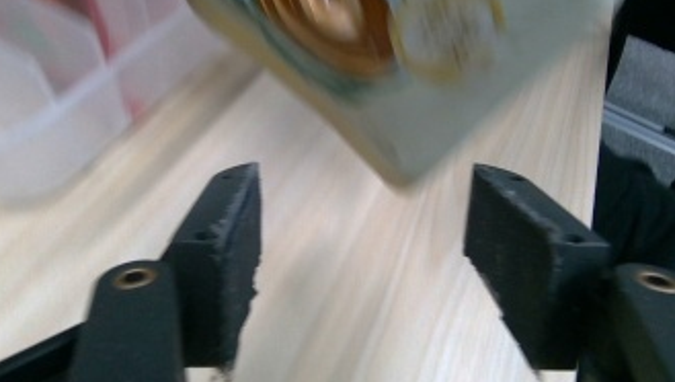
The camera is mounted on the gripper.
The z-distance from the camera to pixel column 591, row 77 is 31.1 cm.
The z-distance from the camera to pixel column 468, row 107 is 12.6 cm.
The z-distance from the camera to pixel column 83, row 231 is 18.4 cm.
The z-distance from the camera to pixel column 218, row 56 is 25.6 cm.
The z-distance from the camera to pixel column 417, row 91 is 12.6 cm.
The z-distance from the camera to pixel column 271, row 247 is 19.6 cm.
